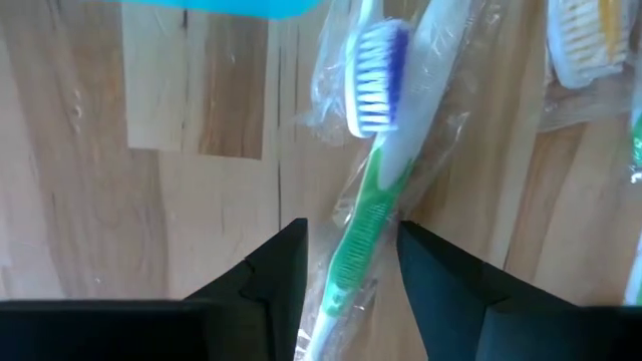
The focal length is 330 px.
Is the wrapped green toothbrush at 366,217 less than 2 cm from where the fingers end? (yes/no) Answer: Yes.
